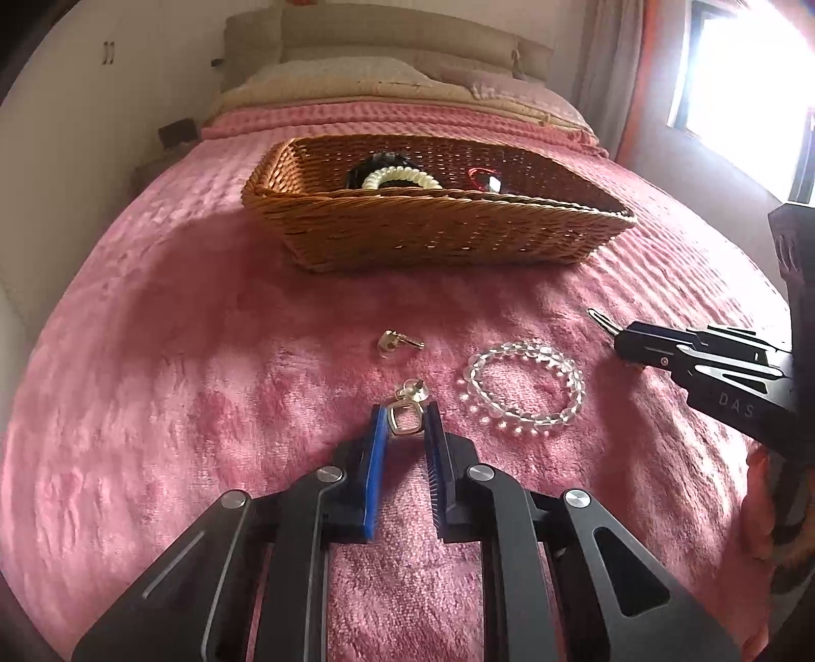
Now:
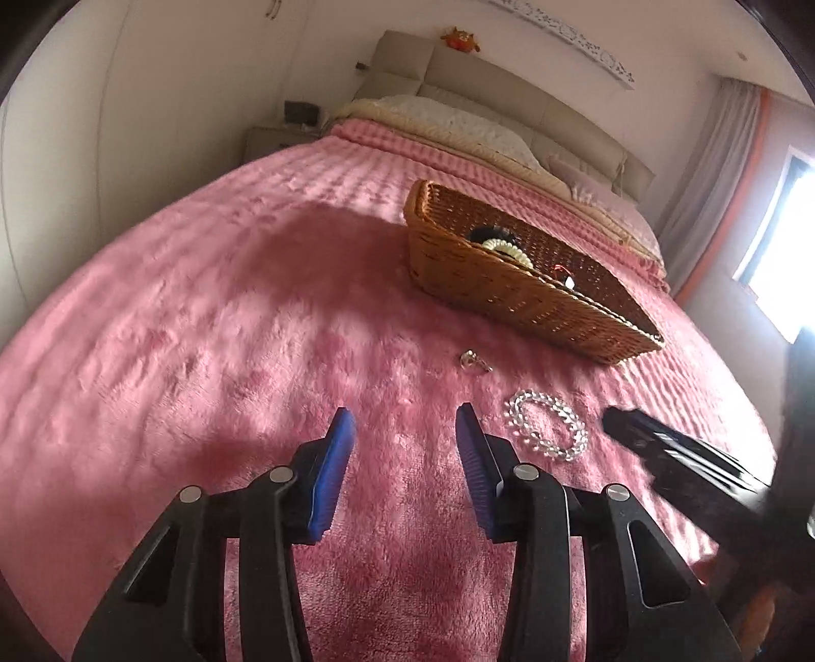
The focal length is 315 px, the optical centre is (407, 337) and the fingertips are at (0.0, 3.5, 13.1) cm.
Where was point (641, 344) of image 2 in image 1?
[610, 228]
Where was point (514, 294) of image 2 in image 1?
[423, 228]
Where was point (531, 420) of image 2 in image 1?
[501, 390]
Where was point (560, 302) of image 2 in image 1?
[487, 215]
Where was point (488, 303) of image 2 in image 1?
[398, 251]
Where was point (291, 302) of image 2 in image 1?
[162, 372]
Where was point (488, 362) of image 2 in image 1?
[416, 334]
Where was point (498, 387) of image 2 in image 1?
[443, 362]
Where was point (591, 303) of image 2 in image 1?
[527, 201]
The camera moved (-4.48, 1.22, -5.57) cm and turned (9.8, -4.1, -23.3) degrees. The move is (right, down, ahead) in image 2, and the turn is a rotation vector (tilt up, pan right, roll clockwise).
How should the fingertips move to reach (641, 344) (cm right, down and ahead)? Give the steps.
In image 1: (610, 228)
Lens distortion: too large to triangulate
Depth ~ 23.8 cm
Right of the camera ~ 22.2 cm
Down from the camera ~ 0.7 cm
From the fingertips = (right, down, depth) - fingertips = (22.2, 0.7, 23.8) - (0.0, 3.5, 13.1) = (22.2, -2.8, 10.7) cm
If I closed now, would that point be between the fingertips? no
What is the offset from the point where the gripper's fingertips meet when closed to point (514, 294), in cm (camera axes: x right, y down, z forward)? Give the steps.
In image 1: (423, 228)
Lens distortion: too large to triangulate
Depth ~ 22.9 cm
Right of the camera ~ 8.2 cm
Down from the camera ~ -3.3 cm
From the fingertips = (right, down, depth) - fingertips = (8.2, -3.3, 22.9) - (0.0, 3.5, 13.1) = (8.2, -6.8, 9.8) cm
If I closed now, would that point be between the fingertips? no
